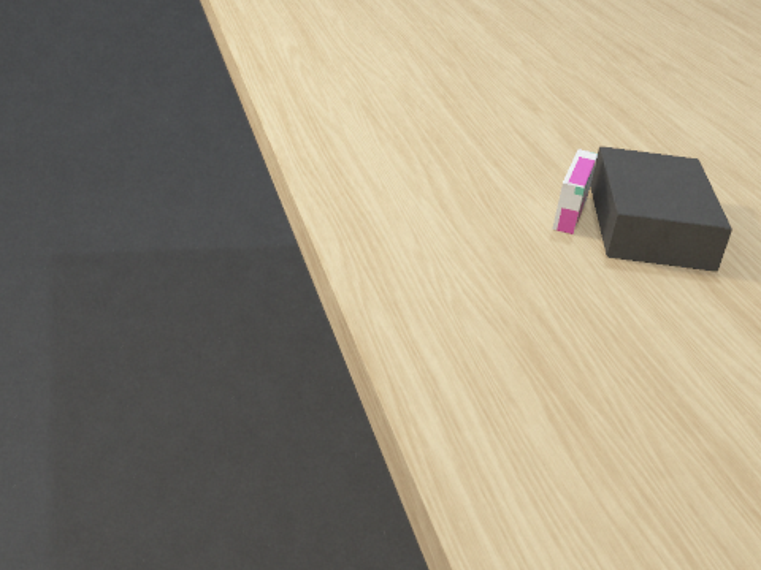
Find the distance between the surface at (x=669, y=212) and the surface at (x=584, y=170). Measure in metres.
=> 0.08
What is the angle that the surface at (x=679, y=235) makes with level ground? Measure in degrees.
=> 90
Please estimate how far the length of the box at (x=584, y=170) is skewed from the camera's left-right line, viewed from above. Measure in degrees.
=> 71
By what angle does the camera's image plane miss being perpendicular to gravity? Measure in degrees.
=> 59
